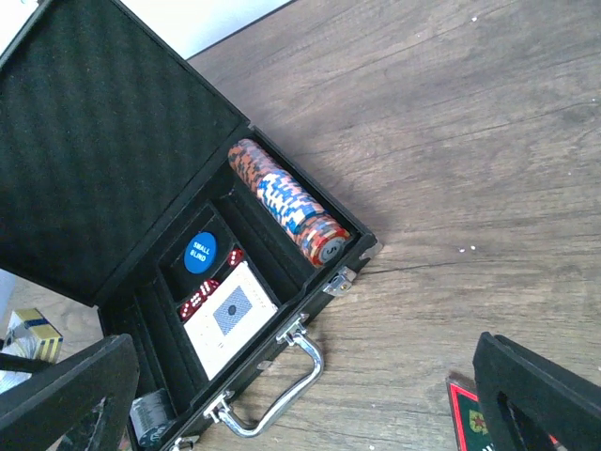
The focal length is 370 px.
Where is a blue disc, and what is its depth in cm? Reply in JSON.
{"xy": [201, 251], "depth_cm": 41.5}
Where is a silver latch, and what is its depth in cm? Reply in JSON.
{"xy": [341, 284], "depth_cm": 28.8}
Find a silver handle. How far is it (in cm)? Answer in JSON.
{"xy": [220, 411], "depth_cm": 30.6}
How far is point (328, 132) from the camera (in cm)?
39.3
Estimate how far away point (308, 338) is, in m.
0.30
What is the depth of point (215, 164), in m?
0.41
